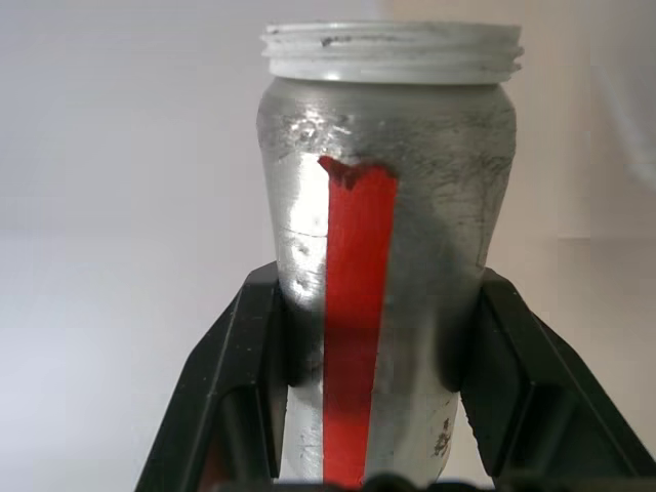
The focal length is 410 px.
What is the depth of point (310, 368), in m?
0.08
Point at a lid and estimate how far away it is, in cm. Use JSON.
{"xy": [372, 51], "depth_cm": 5.5}
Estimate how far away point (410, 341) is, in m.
0.07
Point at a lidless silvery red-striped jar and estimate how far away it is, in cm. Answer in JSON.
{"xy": [385, 118], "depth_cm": 5.5}
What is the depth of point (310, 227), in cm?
6.3
